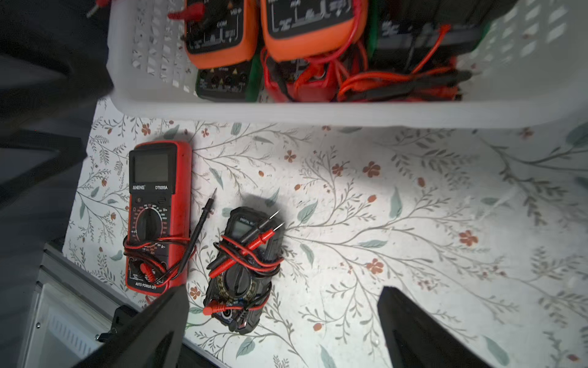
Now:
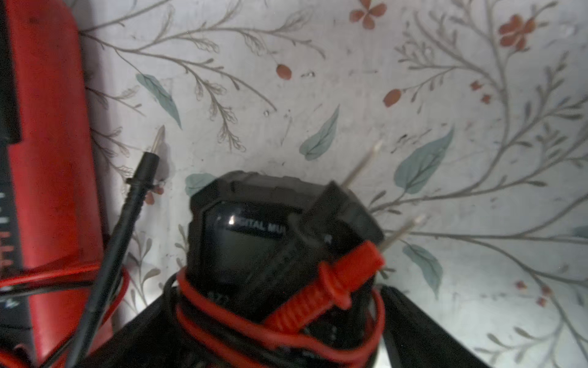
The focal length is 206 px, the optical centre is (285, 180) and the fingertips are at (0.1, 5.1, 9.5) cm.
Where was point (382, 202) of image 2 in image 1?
[292, 225]
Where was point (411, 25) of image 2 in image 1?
[304, 163]
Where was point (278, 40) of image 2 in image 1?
[260, 162]
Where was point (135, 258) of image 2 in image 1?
[199, 240]
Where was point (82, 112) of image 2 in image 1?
[189, 180]
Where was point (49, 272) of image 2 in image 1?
[175, 237]
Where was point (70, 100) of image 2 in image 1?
[186, 177]
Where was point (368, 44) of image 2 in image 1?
[290, 167]
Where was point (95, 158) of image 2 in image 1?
[190, 198]
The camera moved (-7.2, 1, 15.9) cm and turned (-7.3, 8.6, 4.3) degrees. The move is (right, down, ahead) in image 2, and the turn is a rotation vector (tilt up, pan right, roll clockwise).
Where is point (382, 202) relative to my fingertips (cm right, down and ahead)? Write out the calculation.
Same point in image 1: (292, 225)
Lens distortion: small
With the camera's turn undone = (292, 225) rotated by (7.3, -8.6, -4.3) degrees = (263, 199)
Disparity in x = 263 - 382 = -119 px
Pixels from centre = 263 - 285 = -22 px
Depth = (focal length * move right - pixels from centre * move ahead) / disparity = (206 * (-7.2) - (-22) * 15.9) / (-119) = (-1483.2 - (-349.8)) / (-119) = -1133.4 / (-119) = 9.5 cm
Right of the camera = (x - centre x) * depth / focal length = (382 - 285) * 9.5 / 206 = 4.5 cm
Down from the camera = (y - centre y) * depth / focal length = (202 - 180) * 9.5 / 206 = 1.0 cm
From the fingertips = (right, down, depth) - fingertips = (4.5, 1.0, 9.5) - (0.1, 5.1, 9.5) = (4.4, -4.1, 0.0) cm
Between the fingers? no
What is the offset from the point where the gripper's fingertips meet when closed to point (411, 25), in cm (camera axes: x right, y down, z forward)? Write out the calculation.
Same point in image 1: (304, 163)
Lens distortion: small
With the camera's turn undone = (304, 163) rotated by (7.3, -8.6, -4.3) degrees = (271, 136)
Disparity in x = 271 - 411 = -140 px
Pixels from centre = 271 - 285 = -14 px
Depth = (focal length * move right - pixels from centre * move ahead) / disparity = (206 * (-7.2) - (-14) * 15.9) / (-140) = (-1483.2 - (-222.6)) / (-140) = -1260.6 / (-140) = 9.0 cm
Right of the camera ≈ 5.5 cm
Down from the camera ≈ -6.3 cm
From the fingertips = (right, down, depth) - fingertips = (5.5, -6.3, 9.0) - (0.1, 5.1, 9.5) = (5.4, -11.4, -0.5) cm
Between the fingers? no
